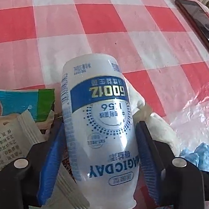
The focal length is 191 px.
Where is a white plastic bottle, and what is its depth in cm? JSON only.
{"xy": [100, 131], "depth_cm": 9.6}
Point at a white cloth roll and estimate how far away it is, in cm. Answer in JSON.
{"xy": [154, 121], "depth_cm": 13.7}
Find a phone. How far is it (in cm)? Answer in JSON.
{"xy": [206, 27], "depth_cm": 29.5}
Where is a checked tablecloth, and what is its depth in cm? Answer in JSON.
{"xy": [27, 29], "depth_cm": 19.9}
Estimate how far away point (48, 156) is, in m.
0.081
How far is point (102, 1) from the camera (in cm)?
25.9
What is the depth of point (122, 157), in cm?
9.4
